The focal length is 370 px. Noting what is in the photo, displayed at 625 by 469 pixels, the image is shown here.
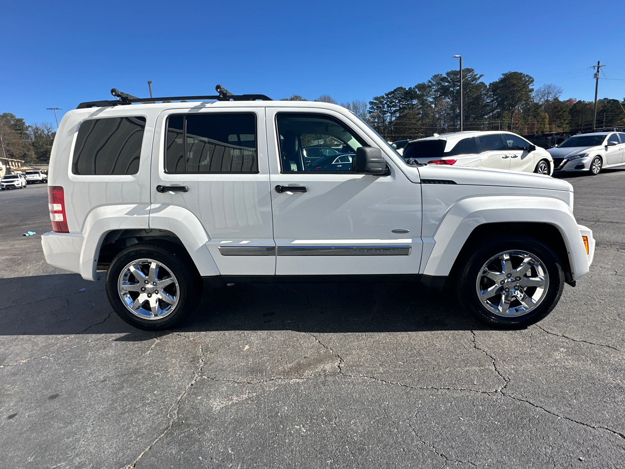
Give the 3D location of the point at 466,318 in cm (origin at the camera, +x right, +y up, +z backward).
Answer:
(152, -82, -367)

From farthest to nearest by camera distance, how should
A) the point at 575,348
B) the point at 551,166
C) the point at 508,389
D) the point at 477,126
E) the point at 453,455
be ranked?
1. the point at 477,126
2. the point at 551,166
3. the point at 575,348
4. the point at 508,389
5. the point at 453,455

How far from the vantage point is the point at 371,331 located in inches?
135

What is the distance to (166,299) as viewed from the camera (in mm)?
3500

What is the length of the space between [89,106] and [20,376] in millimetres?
2411

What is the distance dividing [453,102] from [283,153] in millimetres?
67749

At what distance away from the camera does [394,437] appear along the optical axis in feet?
7.06

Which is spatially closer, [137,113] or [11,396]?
[11,396]

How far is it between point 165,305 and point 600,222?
7994 mm

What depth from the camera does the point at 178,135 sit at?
338 centimetres

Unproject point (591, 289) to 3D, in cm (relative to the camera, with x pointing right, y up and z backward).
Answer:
(313, -62, -420)

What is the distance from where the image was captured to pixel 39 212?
14.5 metres

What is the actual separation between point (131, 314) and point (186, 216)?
43.6 inches

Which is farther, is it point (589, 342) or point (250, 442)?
point (589, 342)

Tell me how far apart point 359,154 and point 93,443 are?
8.83ft

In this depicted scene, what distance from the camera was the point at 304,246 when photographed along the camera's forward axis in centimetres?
332

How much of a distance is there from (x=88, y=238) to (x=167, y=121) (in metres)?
1.27

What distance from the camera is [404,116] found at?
60.0 metres

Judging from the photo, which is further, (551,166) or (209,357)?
(551,166)

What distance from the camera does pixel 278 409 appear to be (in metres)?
2.43

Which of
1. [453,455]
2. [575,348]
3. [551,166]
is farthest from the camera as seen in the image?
[551,166]

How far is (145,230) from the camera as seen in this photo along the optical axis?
11.6 ft

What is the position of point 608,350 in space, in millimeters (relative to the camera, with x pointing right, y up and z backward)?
(2342, -916, -2957)
